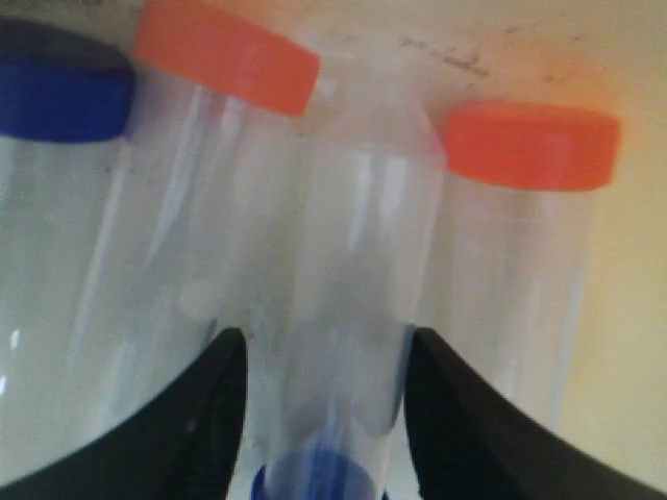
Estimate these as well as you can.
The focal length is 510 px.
### Estimate how far from the lens pixel (600, 159) is. (in mm) Tell me briefly.
98 mm from the camera.

### What's the camera depth reading for the blue-capped tube at (349, 314) (mm)? Tell me briefly.
114 mm from the camera.

### how far is pixel (192, 179) from pixel (242, 135) in real life
(in mm) Answer in a sentence.
The distance is about 14 mm.

